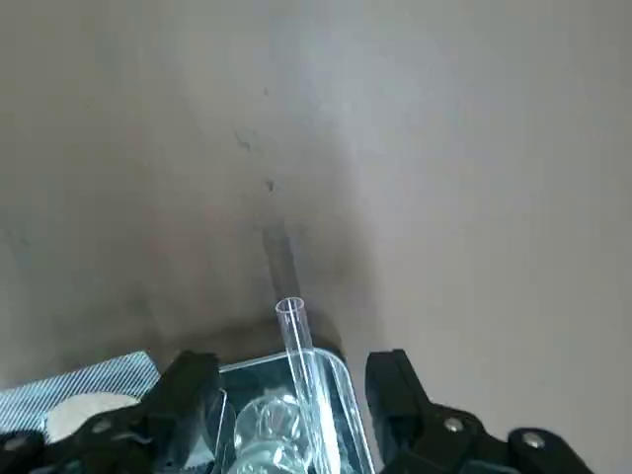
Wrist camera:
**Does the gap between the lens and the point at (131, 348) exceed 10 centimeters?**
yes

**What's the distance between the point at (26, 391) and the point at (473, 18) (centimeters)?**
40

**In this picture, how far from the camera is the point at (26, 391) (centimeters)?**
27

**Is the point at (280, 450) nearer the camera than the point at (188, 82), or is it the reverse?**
point at (188, 82)

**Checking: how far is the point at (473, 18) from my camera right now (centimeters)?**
25

